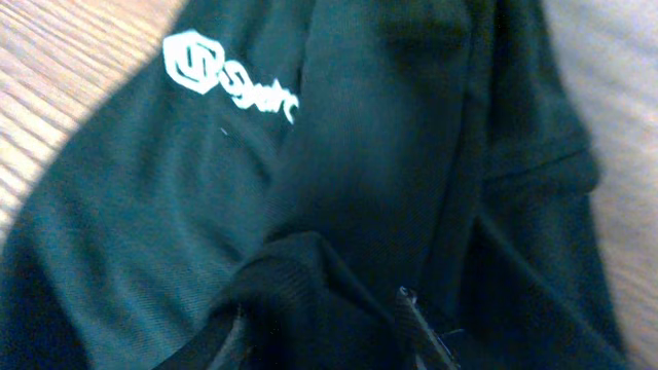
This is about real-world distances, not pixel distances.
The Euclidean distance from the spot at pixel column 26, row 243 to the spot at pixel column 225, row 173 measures 3.3 inches.
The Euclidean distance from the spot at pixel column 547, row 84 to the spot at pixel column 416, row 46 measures 2.2 inches.
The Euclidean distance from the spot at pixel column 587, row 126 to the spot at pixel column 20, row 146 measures 9.7 inches.
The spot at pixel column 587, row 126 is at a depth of 5.2 inches.
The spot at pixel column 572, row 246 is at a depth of 4.9 inches.
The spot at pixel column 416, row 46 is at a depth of 5.3 inches.
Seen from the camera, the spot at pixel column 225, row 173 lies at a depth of 5.3 inches.
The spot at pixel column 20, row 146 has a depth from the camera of 5.9 inches.
